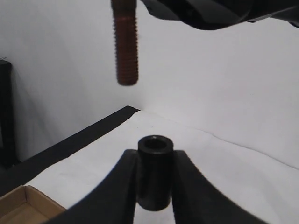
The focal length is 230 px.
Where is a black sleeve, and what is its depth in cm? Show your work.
Pixel: (155, 179)
Edge pixels: (154, 211), (155, 135)
Apparent span = √((155 − 154)² + (211 − 135)²) = 76 px
Real span ≈ 3.6 cm
Distance = focal length × real span ÷ apparent span = 230 × 3.6 ÷ 76 = 10.9 cm
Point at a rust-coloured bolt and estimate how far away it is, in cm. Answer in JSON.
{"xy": [125, 46], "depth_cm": 8.1}
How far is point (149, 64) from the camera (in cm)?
82.1
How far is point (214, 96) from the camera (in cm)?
75.6
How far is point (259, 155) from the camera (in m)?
0.73
